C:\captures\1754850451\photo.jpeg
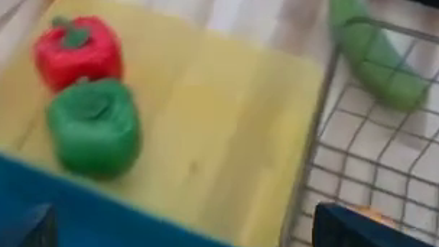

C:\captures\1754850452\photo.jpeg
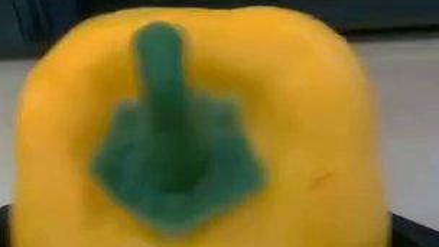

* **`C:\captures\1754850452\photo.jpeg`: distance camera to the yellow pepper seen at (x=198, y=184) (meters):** 0.082
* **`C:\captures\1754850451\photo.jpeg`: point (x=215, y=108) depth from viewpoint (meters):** 0.465
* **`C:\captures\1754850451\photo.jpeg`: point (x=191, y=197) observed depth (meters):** 0.405
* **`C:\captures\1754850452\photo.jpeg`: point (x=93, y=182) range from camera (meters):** 0.081
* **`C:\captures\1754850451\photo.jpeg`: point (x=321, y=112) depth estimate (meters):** 0.475
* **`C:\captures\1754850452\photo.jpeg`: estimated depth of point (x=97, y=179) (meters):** 0.081
